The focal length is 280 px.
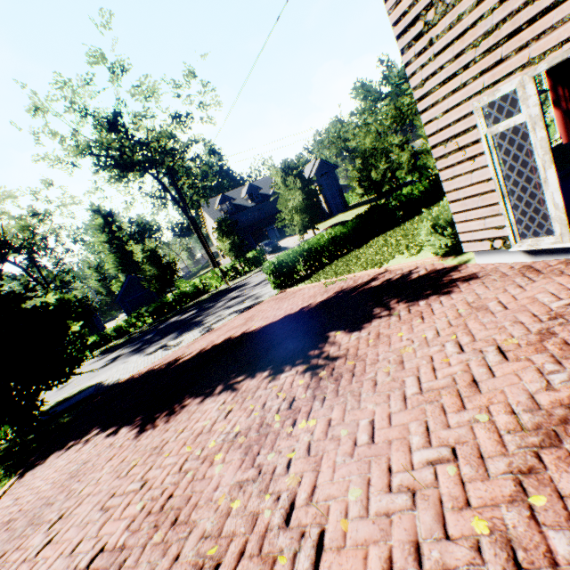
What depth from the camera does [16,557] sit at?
348 centimetres

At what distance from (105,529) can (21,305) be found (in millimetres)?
12015

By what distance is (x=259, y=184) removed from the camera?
169ft

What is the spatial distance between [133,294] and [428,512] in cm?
3992

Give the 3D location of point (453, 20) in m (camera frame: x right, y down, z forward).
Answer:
(2.26, -3.54, 3.81)

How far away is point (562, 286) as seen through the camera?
139 inches

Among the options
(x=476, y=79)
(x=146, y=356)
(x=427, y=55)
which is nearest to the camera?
(x=476, y=79)

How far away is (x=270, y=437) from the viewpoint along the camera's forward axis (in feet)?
11.1

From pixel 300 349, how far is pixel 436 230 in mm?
3924

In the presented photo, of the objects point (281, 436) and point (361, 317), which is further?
point (361, 317)

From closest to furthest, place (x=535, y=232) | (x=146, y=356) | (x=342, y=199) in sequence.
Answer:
(x=535, y=232), (x=146, y=356), (x=342, y=199)

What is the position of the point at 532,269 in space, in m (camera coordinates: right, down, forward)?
(3.68, -0.23, 4.24)

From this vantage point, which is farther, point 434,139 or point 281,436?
point 434,139

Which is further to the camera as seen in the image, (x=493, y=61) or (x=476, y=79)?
(x=476, y=79)

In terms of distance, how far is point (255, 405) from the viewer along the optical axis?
13.9ft

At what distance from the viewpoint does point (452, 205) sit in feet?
16.5

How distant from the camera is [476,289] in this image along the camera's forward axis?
446 centimetres

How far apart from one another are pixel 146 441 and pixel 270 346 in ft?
9.52

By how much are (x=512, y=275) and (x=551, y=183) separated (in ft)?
4.38

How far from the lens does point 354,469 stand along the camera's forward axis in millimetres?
2457

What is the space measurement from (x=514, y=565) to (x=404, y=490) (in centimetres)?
69

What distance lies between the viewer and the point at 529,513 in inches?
65.3

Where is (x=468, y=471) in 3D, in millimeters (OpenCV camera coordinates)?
(1299, 1325, 2023)
